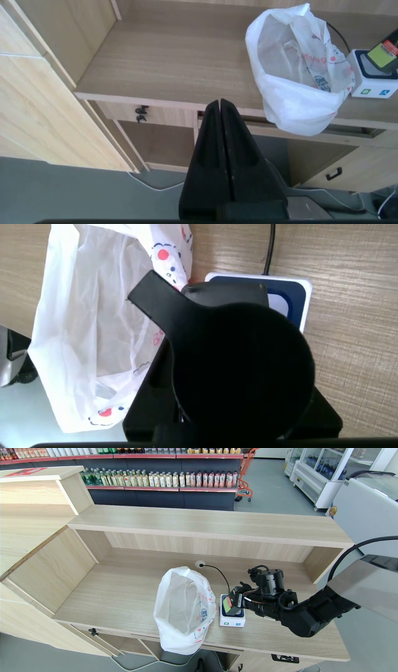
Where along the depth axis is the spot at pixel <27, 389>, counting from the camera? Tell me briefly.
Maybe 1.59 metres.
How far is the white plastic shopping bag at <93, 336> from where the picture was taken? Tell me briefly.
0.33 metres or so.
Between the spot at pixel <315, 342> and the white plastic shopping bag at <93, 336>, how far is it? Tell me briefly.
Looks like 0.31 metres.
